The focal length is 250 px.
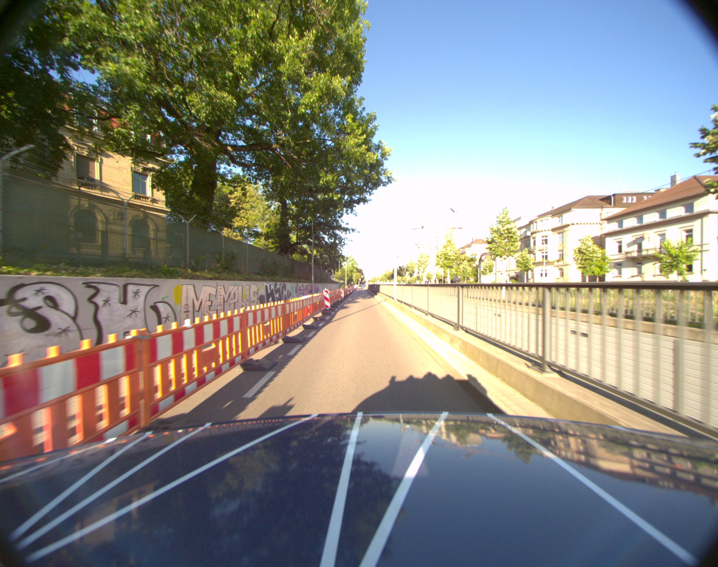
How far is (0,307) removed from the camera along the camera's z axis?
3.34m

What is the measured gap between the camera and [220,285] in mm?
8768

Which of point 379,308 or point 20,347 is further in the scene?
point 379,308

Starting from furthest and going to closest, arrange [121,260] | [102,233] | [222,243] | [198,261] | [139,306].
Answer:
1. [222,243]
2. [198,261]
3. [121,260]
4. [102,233]
5. [139,306]

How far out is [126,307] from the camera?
5.25 metres

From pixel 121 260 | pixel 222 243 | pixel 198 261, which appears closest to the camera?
pixel 121 260

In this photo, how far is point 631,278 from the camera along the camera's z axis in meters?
39.0

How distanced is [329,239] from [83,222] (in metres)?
22.6

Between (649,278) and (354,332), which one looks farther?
(649,278)

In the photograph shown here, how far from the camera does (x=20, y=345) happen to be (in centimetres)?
363

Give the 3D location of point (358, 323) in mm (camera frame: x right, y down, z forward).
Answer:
(-77, 1587, 10728)

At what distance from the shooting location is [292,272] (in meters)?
23.8

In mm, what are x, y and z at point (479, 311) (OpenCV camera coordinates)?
(2030, 424, 4282)

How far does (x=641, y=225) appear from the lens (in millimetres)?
37210

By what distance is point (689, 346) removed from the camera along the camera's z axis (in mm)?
5516

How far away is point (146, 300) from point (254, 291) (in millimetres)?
5709

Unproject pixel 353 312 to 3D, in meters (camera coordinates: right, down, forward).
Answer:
(-0.42, 1.53, 14.74)

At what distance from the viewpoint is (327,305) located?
14294 mm

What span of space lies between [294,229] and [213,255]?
1533cm

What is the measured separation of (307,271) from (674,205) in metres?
49.0

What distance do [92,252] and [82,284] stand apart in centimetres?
227

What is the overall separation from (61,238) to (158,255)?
8.64ft

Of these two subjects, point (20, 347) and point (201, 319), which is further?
point (201, 319)
